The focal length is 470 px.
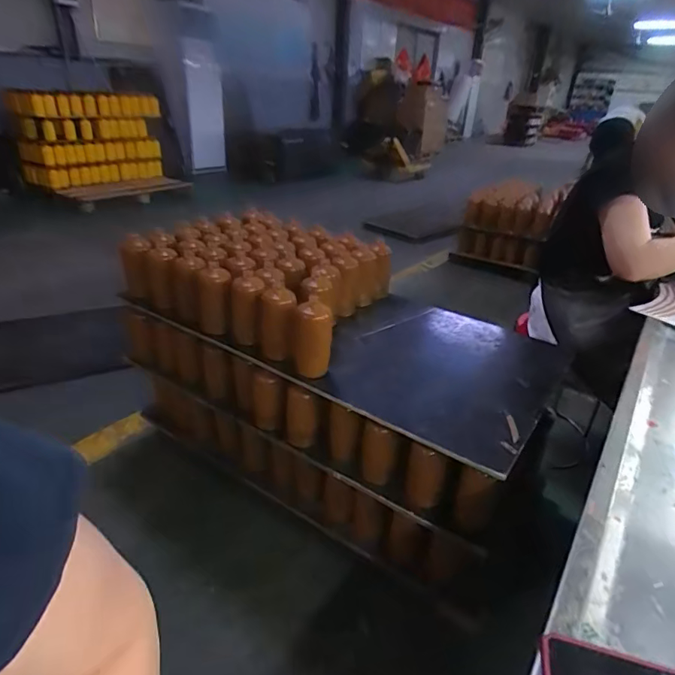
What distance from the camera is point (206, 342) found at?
4.195 ft

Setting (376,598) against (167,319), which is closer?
(376,598)

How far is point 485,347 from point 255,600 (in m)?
0.87

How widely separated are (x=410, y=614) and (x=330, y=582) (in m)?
0.20

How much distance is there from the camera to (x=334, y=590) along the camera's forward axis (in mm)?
1094

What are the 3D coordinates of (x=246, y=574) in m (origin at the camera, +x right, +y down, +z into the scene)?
(-0.229, 0.595, 1.179)

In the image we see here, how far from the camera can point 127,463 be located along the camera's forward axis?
1.52 meters

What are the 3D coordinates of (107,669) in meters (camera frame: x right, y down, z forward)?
(-0.138, 0.199, 0.281)

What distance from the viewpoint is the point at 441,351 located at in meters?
1.25

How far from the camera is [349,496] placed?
3.694ft

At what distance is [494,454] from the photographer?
3.028 feet

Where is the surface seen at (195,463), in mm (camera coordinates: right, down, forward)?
(-437, 387, 1443)

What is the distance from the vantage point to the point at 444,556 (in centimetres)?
105.7

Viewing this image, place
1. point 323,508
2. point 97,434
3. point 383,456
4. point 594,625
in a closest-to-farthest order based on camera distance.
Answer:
point 594,625
point 383,456
point 323,508
point 97,434

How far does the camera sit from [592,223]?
4.408ft

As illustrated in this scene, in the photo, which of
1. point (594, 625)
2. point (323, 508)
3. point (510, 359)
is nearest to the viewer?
point (594, 625)

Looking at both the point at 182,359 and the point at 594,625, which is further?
the point at 182,359

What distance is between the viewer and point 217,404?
4.331 feet

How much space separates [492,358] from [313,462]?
1.773ft

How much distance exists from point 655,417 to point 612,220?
60.7 centimetres

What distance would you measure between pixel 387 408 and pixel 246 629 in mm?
607

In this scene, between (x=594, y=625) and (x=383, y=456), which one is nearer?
(x=594, y=625)
